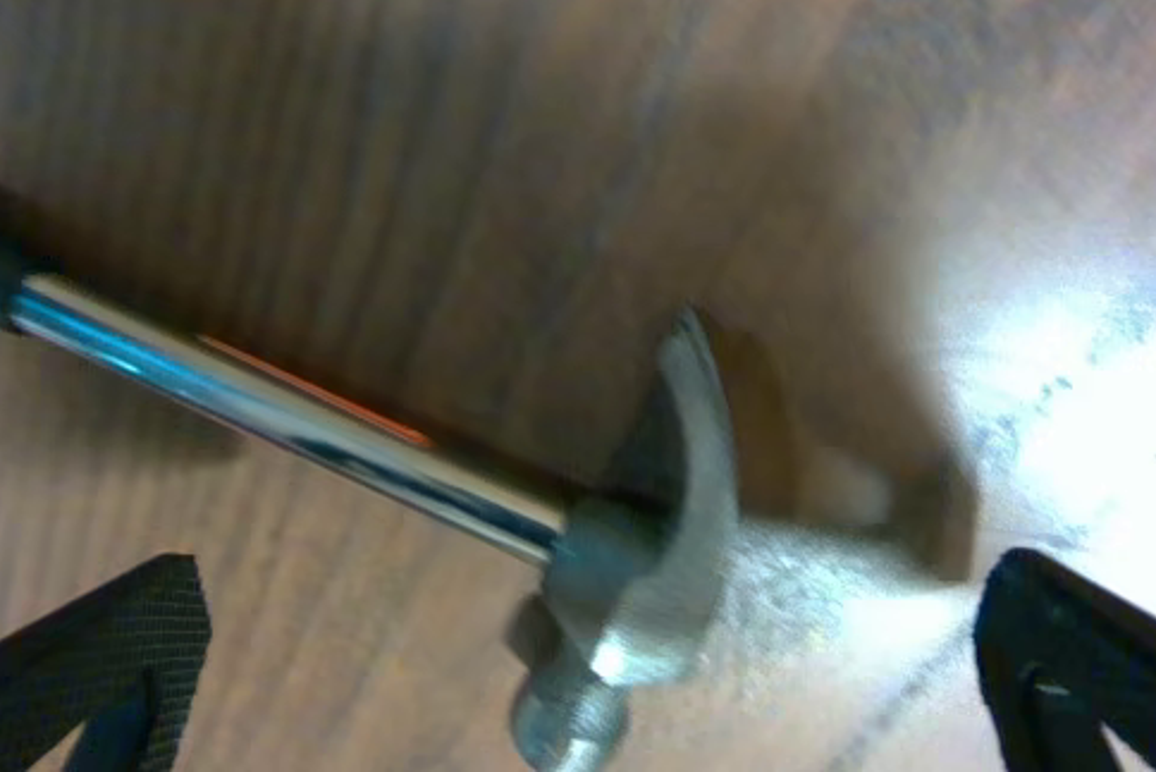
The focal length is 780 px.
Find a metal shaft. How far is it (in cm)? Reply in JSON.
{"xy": [500, 505], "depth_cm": 10.3}
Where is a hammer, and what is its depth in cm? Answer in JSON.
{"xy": [629, 541], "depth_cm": 9.7}
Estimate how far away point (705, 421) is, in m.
0.094
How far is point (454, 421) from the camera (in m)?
0.109
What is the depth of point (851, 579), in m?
0.106
